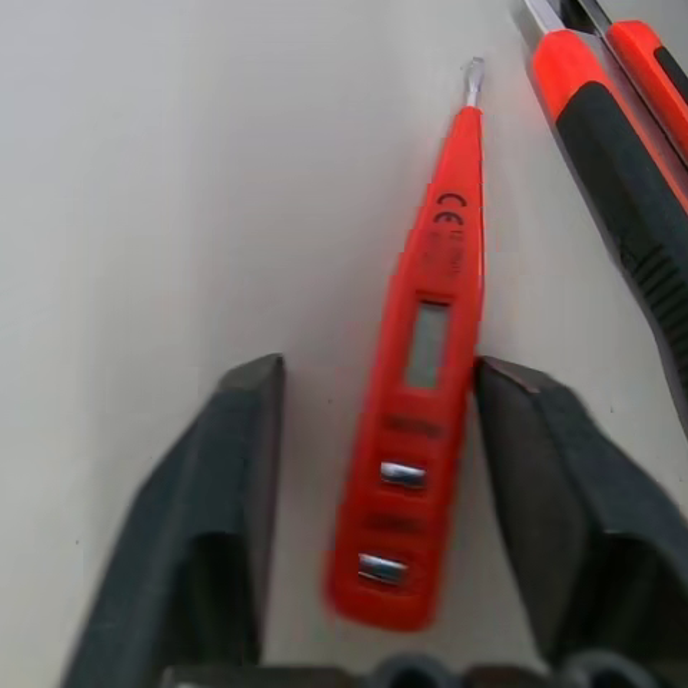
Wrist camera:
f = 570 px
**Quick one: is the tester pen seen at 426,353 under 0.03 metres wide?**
yep

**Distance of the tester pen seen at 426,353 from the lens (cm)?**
About 9.3 centimetres.

